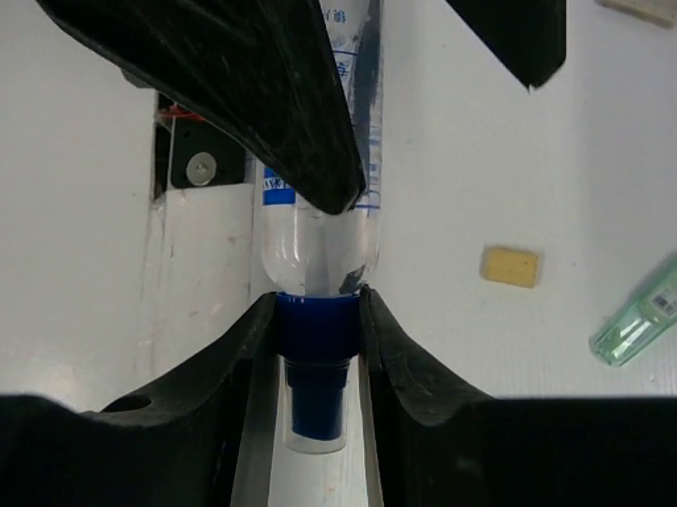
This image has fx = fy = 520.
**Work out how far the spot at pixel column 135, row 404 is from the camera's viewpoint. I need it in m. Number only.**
0.072

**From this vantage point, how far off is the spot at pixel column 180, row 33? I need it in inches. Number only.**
4.2

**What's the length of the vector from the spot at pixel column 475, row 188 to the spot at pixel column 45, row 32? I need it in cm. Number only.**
50.9

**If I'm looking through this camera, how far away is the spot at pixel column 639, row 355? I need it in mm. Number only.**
324

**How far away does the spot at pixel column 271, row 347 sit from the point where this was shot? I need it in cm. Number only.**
11.9

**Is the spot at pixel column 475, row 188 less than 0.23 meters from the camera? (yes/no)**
no

